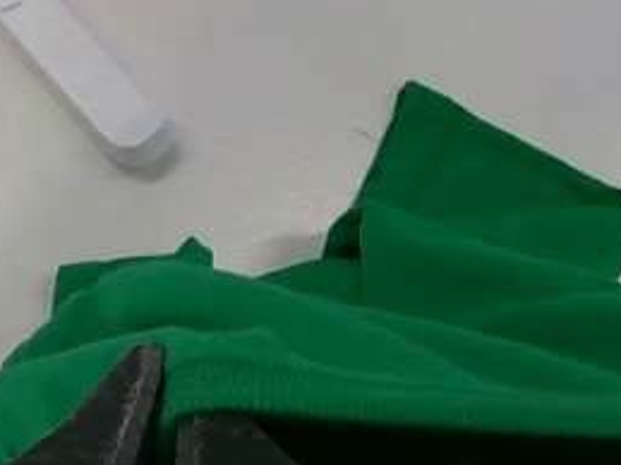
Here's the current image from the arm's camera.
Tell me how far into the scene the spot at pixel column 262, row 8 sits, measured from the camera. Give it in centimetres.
about 49.5 centimetres
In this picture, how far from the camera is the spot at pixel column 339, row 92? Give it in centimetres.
about 50.2 centimetres
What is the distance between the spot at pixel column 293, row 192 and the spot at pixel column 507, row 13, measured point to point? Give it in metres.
about 0.165 metres
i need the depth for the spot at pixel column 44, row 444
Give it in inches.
about 3.8 inches
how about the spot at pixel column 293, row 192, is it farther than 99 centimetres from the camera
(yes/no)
no
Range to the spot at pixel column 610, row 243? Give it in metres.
about 0.530 metres
